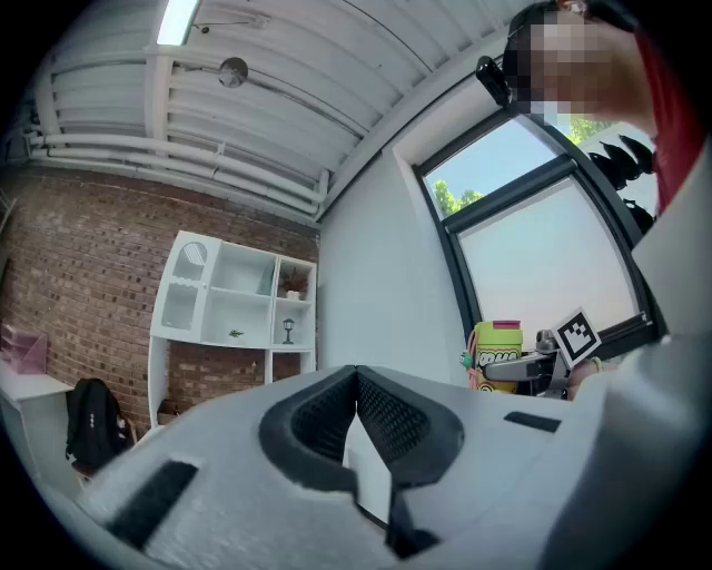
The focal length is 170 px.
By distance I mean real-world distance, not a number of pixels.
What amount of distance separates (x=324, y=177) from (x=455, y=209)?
1.313m

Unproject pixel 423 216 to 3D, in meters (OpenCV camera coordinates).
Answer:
(0.389, -0.390, 0.907)

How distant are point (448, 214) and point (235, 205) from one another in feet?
6.230

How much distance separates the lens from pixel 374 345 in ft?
3.076

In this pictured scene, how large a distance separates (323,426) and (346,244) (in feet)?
4.607

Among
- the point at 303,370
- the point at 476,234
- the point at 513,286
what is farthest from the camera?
the point at 303,370

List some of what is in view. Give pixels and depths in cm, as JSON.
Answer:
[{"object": "cup", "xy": [497, 355], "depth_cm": 20.9}, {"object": "shelf", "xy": [228, 302], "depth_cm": 104.8}]

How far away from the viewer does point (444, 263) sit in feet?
2.876

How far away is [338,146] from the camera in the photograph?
1.358 m

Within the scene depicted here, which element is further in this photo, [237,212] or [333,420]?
[237,212]

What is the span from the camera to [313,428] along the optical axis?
6.2cm

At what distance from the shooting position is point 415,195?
0.967 metres

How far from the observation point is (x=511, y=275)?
0.696 metres

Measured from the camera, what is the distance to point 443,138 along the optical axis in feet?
3.365

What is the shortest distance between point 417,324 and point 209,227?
1.764 metres

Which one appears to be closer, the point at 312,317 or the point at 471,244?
the point at 471,244

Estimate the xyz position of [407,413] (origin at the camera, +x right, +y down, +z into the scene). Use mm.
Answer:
(22, 56, 60)

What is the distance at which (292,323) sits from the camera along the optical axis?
1.151 metres
